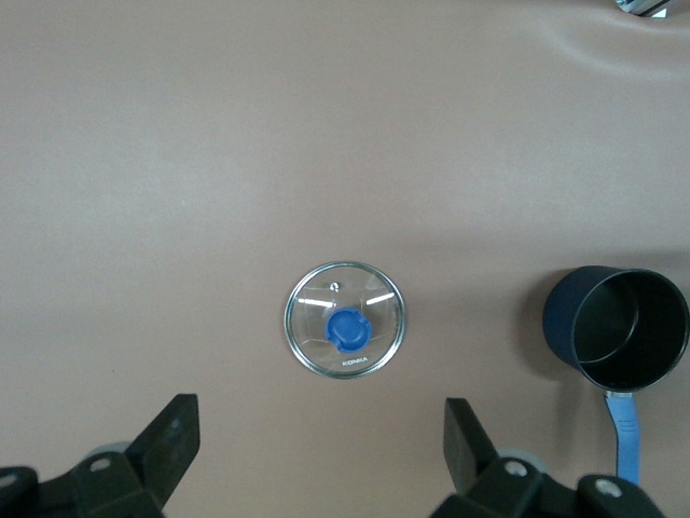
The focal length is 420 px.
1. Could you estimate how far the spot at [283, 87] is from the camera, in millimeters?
Maybe 563 mm.
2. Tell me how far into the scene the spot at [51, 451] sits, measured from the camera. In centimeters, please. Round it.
Close to 59 cm.
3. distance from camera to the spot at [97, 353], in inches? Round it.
I'd say 23 in.
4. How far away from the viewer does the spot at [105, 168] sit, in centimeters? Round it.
Depth: 56 cm.
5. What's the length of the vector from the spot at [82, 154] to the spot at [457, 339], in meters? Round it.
roughly 0.58 m
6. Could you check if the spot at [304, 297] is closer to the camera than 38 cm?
Nope.
